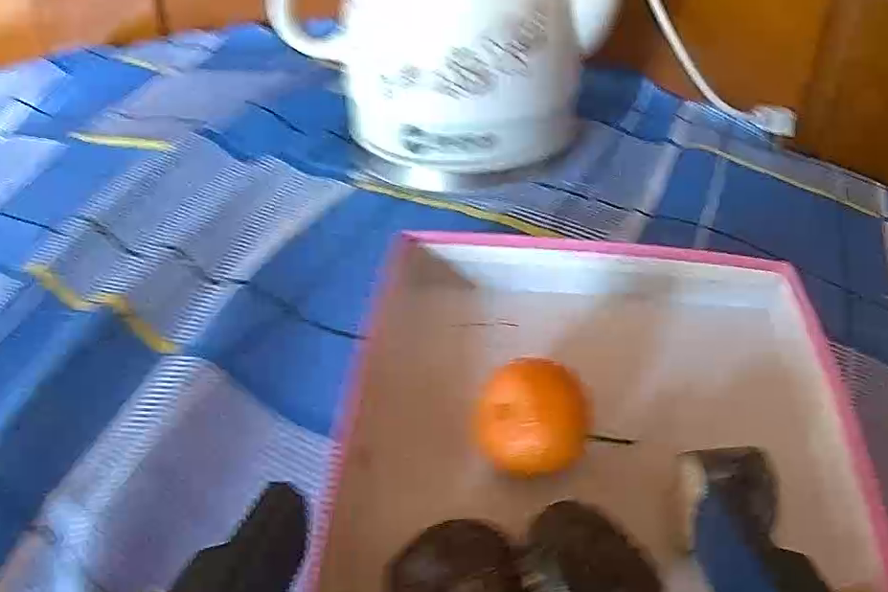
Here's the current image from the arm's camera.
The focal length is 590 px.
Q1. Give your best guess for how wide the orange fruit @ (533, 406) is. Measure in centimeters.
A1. 3.9 cm

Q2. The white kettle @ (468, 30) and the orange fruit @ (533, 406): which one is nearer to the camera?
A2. the orange fruit

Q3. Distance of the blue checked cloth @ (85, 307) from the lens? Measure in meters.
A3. 0.256 m

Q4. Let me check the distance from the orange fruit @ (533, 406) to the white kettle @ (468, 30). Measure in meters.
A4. 0.207 m

